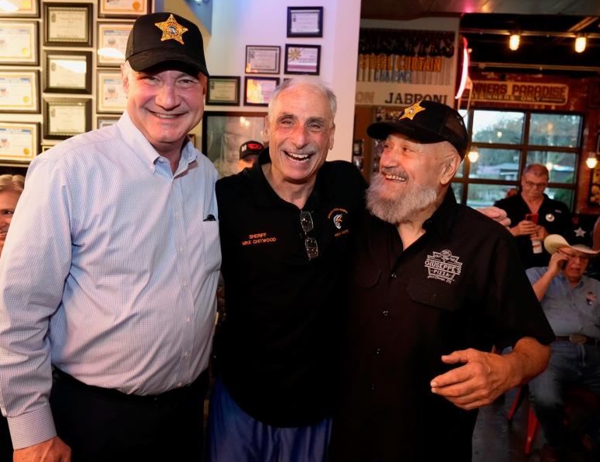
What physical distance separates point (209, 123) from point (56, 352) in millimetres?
3695

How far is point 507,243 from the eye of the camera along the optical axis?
5.01 feet

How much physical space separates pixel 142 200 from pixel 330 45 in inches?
139

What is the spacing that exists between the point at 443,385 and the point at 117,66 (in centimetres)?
305

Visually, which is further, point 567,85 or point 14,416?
point 567,85

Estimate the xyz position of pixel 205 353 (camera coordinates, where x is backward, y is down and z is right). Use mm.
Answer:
(-1609, 429, -332)

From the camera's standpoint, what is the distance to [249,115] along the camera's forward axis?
4.70m

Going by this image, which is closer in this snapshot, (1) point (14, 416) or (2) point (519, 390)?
(1) point (14, 416)

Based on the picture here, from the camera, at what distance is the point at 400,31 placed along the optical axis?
21.5ft

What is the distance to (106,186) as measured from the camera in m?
1.36

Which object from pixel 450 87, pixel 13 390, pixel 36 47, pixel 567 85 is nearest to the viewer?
pixel 13 390

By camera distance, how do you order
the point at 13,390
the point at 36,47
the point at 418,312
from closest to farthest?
the point at 13,390, the point at 418,312, the point at 36,47

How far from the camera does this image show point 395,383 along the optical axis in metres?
1.51

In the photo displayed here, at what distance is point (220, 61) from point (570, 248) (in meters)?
3.63

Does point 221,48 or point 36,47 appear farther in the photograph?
point 221,48

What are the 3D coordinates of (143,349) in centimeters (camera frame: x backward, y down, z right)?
(-139, 36, -47)

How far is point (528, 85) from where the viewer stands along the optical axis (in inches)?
419

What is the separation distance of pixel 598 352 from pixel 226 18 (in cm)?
439

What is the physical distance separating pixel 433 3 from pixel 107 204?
213 inches

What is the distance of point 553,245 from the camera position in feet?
10.9

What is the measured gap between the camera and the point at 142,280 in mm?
1375

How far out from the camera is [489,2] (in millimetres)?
5430

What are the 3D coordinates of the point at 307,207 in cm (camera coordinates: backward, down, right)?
(-172, -9, 3)
